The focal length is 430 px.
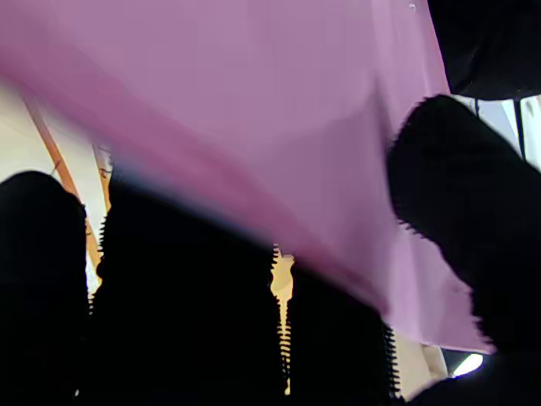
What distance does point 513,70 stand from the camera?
0.174 m

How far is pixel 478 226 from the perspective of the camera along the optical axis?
2.69 inches

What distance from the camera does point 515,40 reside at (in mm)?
168

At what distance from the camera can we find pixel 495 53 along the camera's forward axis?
173 millimetres

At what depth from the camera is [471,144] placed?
0.250 ft

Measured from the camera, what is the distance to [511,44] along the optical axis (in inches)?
6.65

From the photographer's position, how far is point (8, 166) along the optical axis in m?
0.417

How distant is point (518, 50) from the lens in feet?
0.553

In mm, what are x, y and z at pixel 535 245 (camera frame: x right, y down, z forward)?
(35, 5, 62)

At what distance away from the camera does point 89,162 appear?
483mm
